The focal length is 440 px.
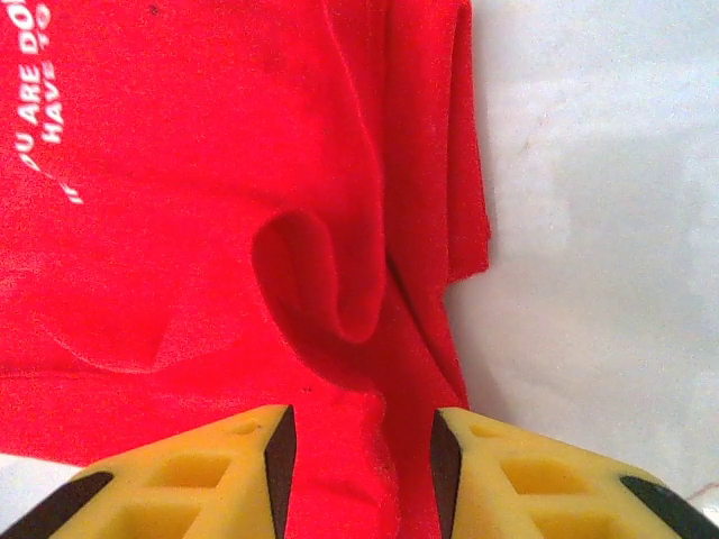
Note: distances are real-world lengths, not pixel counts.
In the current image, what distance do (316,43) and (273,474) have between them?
4.26 inches

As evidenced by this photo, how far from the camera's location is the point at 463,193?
118mm

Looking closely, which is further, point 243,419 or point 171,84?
point 171,84

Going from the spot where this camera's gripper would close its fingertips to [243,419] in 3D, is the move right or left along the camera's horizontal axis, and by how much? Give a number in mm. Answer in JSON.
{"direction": "left", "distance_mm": 23}

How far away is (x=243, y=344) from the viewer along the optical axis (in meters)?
0.15

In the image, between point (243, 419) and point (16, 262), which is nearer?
point (243, 419)

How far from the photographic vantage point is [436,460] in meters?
0.09

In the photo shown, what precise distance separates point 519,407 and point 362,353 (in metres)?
0.05

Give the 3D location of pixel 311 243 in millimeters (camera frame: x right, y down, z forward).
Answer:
(-14, -8, 133)

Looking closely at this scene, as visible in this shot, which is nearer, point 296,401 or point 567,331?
point 567,331

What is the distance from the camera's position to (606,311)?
111 millimetres

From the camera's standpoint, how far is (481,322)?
0.416ft

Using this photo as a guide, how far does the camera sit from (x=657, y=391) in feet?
0.36

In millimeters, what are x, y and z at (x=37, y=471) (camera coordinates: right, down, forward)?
(-185, 117, 253)

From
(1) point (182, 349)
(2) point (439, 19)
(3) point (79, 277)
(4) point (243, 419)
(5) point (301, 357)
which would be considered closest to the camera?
(4) point (243, 419)

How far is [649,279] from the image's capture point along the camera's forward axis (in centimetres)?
10.6

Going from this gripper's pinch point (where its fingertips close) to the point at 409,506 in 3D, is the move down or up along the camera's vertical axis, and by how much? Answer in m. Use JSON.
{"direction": "down", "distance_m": 0.043}

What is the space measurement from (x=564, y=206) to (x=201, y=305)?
4.69 inches

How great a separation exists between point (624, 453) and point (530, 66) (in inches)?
4.05

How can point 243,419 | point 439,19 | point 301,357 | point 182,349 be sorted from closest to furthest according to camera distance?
point 243,419, point 439,19, point 301,357, point 182,349

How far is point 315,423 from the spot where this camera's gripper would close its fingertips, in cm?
6.1

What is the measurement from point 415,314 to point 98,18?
0.14 metres

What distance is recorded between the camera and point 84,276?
7.23 inches

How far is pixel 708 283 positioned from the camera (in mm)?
101

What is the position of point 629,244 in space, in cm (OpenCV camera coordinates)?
(6.6, -0.6, 10.7)

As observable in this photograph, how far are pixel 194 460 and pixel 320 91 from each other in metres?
0.10

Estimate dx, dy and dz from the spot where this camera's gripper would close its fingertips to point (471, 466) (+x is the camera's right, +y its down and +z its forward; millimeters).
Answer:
(16, -3, -27)
